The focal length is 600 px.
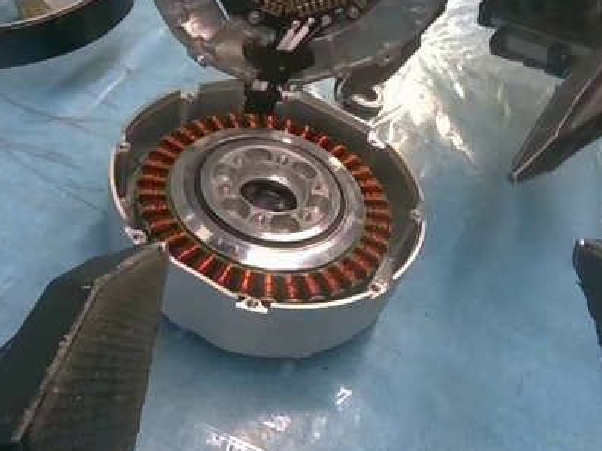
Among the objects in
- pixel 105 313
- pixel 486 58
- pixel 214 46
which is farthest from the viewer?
pixel 486 58

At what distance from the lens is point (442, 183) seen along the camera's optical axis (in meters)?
0.243

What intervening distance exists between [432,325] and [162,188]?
94 mm

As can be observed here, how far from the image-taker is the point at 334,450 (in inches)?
6.20

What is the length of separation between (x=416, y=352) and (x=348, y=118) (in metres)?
0.078

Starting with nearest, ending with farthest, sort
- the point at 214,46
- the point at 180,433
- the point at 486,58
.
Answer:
the point at 180,433, the point at 214,46, the point at 486,58

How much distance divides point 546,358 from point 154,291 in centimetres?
14.4

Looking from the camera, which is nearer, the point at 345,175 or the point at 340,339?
the point at 340,339

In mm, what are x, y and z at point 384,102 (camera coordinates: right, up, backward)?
(38, 56, -272)

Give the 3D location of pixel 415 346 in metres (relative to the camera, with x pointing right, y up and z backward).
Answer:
(0.035, -0.037, -0.185)

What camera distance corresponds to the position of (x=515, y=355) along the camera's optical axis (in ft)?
0.631

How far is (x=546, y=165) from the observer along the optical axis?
185 mm

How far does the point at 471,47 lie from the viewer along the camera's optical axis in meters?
0.333

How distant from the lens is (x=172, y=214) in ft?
0.530

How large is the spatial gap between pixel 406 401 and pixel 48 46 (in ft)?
0.548

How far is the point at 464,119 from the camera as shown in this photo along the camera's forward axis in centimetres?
28.0

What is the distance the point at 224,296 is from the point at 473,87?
0.209 metres

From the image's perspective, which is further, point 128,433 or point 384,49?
point 384,49

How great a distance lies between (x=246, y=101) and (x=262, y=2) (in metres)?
0.035

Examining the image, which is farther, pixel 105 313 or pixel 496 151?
pixel 496 151

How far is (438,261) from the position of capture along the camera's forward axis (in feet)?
0.697

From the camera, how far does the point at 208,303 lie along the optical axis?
14.9 centimetres

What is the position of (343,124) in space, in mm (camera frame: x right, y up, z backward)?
(14, 33, -196)
